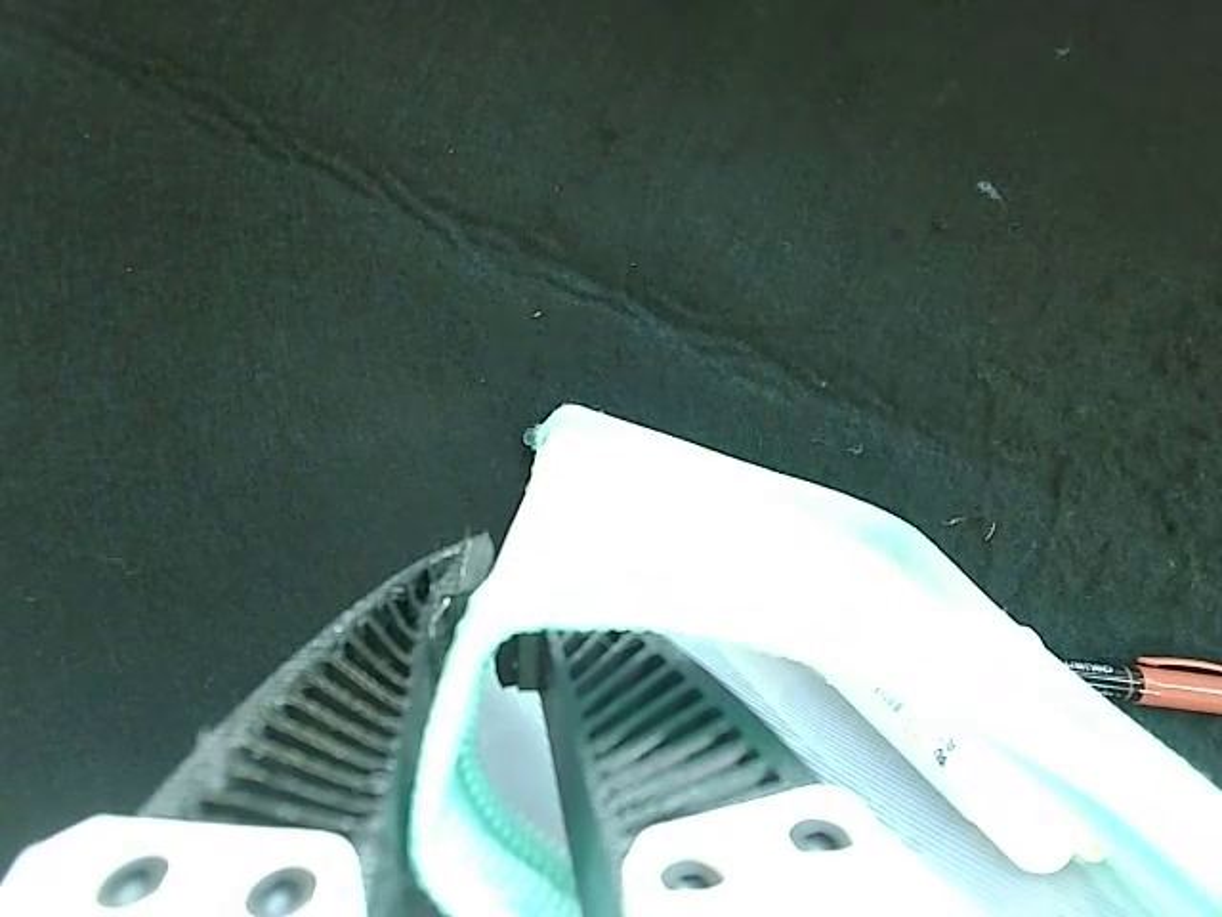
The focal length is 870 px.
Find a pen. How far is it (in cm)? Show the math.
Pixel: (1158, 679)
Edges: (1143, 705), (1149, 658)
Size in pixels = sqrt((1149 - 1143)^2 + (705 - 658)^2) = 47 px
Actual size ≈ 1.3 cm
Depth = focal length * actual size / size in pixels = 870 * 1.3 / 47 = 24.1 cm
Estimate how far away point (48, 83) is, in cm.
28.3
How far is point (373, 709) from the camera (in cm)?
9.8
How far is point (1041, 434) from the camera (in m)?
0.25
